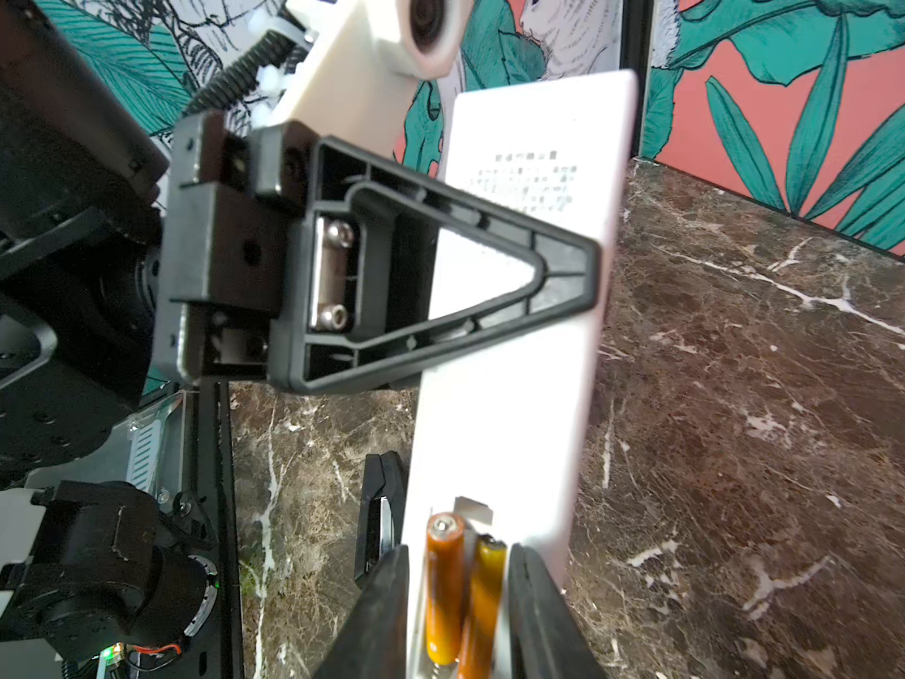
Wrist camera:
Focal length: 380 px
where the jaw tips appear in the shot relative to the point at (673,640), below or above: Above.
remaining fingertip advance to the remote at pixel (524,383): 1.0 in.
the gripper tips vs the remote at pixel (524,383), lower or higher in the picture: Lower.
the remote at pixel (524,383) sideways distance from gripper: Right: 0.8 in.
